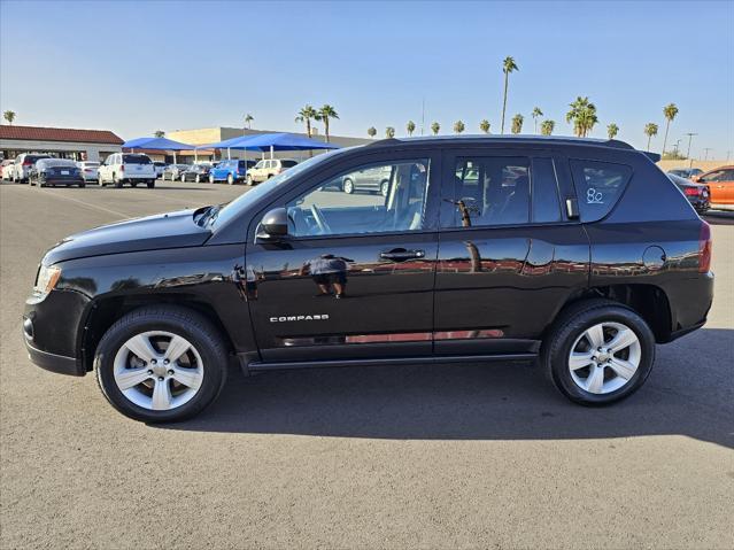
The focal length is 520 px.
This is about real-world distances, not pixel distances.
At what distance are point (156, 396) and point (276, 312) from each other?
38.4 inches

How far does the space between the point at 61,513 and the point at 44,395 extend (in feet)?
5.00

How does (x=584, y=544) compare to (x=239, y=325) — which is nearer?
(x=584, y=544)

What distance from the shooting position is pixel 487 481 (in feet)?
9.44

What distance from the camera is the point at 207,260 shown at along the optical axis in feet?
10.9

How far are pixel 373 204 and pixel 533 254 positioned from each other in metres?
1.23

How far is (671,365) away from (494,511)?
9.09 ft

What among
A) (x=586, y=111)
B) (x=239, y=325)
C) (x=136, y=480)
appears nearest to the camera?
(x=136, y=480)

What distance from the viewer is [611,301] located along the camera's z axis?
3.74 metres

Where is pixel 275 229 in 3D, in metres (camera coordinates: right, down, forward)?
(-0.57, -0.29, 3.23)

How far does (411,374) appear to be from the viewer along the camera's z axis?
430 centimetres

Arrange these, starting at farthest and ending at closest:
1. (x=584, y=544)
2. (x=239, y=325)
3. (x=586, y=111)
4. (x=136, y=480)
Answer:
(x=586, y=111)
(x=239, y=325)
(x=136, y=480)
(x=584, y=544)

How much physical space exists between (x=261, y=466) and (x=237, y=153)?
7233 centimetres

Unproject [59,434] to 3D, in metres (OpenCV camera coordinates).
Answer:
(-1.96, 1.02, 3.30)

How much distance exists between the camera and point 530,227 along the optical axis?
3.57 m

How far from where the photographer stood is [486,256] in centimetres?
348

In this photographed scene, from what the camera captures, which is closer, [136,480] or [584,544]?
[584,544]

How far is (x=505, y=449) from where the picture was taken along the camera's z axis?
3202 mm

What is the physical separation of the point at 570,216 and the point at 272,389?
254 centimetres

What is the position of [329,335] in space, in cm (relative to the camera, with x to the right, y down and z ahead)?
(-25, 41, 347)

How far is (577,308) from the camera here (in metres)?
3.71

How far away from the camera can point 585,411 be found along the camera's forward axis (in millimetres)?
3715

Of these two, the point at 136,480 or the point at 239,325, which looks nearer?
the point at 136,480
